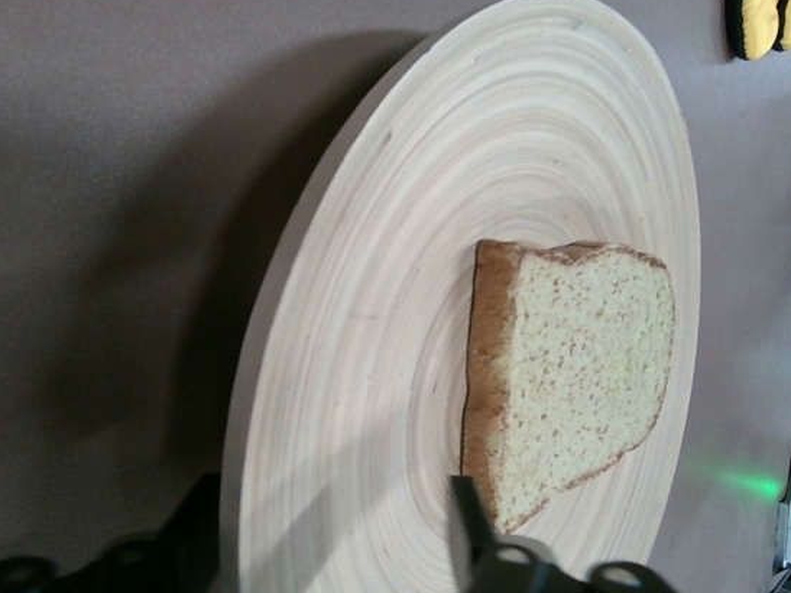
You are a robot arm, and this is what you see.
Are my finger tips less than 3 cm off from the plate near (382, 320)?
no

distance from camera to the bread near (577, 369)? Tell me briefly.
Around 24.2 cm.

Tell me the horizontal and vertical moves to align the end effector with the bread near (577, 369). Answer in a sentence.
That's 9.9 cm to the right and 2.9 cm up.

